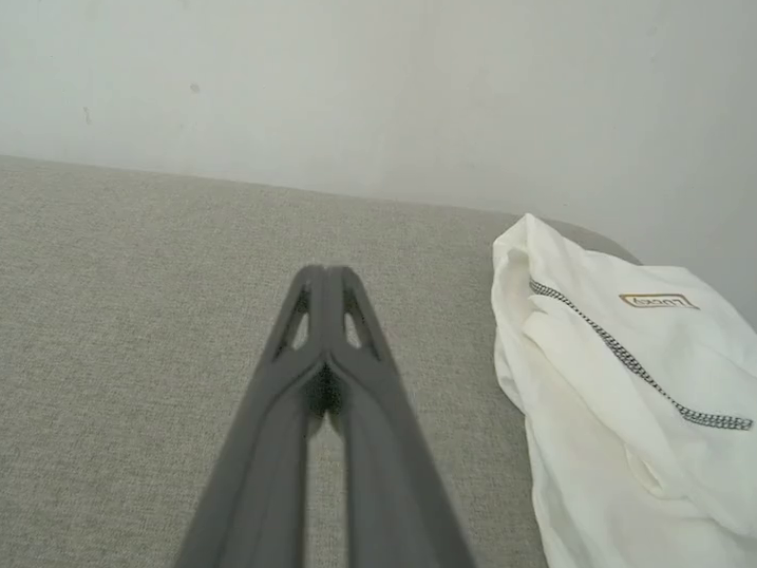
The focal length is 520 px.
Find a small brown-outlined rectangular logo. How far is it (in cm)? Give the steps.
Pixel: (639, 299)
Endpoints: (623, 300), (688, 301)
Size in the image = sqrt((688 - 623)^2 + (301 - 300)^2) = 65 px
Physical size ≈ 3.9 cm
Distance from the camera = focal length * physical size / size in the image = 520 * 3.9 / 65 = 31.2 cm
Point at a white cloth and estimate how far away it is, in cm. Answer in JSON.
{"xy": [685, 508], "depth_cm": 20.7}
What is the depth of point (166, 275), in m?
0.322
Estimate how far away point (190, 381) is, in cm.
25.3
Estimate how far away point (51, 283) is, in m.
0.301
